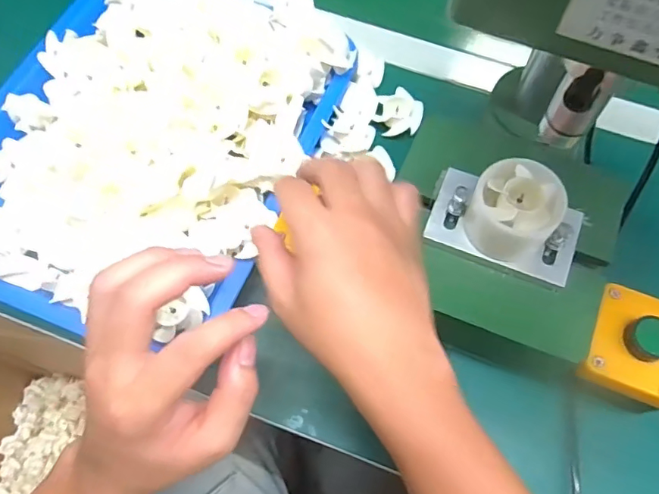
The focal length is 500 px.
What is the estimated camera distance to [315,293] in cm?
26.1

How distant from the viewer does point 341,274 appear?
0.848ft

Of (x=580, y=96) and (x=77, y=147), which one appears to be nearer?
(x=580, y=96)

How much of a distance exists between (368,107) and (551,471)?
1.082 ft

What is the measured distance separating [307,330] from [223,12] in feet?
1.046

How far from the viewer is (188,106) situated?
407 mm

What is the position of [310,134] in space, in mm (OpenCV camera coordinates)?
(-15, -92, 427)

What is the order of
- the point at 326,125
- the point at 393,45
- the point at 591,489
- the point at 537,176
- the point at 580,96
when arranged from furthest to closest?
the point at 393,45 → the point at 326,125 → the point at 591,489 → the point at 537,176 → the point at 580,96

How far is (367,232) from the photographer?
0.266m

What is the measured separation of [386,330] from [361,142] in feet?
0.711

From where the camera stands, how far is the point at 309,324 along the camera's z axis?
0.862 ft

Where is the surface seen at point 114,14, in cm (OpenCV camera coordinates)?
(-18.3, -19.7, 45.8)

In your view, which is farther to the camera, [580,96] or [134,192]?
[134,192]

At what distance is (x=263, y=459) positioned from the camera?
561 millimetres

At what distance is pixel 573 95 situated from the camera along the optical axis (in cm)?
19.9

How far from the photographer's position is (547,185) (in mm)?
310

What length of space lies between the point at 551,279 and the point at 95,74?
0.365 m

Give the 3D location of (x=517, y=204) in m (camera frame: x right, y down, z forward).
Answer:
(0.119, -0.026, 0.315)

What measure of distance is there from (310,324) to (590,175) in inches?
11.16

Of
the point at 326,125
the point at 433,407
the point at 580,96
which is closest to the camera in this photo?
the point at 580,96

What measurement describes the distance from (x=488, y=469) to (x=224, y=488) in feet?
1.134

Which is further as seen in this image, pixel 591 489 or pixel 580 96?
pixel 591 489

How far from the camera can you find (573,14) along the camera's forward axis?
0.142m
